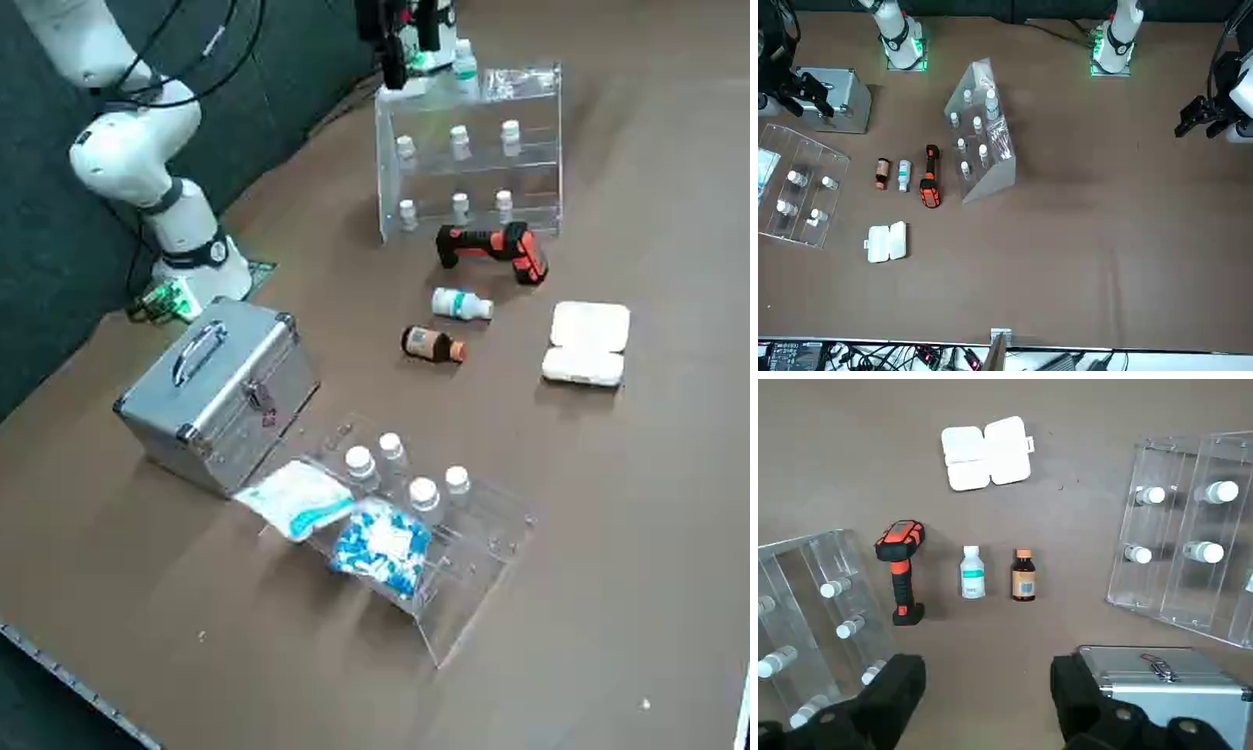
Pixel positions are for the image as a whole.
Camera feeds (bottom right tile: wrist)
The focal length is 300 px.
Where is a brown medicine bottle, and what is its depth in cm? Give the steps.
Position in the image: (1023, 575)
Edges: (1022, 549), (1022, 601)
Size in the image = 601 - 549 = 52 px
Physical size ~ 9.8 cm
Depth = focal length * physical size / size in the image = 300 * 9.8 / 52 = 56.5 cm
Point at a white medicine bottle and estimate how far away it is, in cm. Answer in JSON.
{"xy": [972, 572], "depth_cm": 56.1}
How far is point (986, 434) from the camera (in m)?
0.54
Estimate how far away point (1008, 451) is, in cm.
53.9
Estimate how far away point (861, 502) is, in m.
0.58
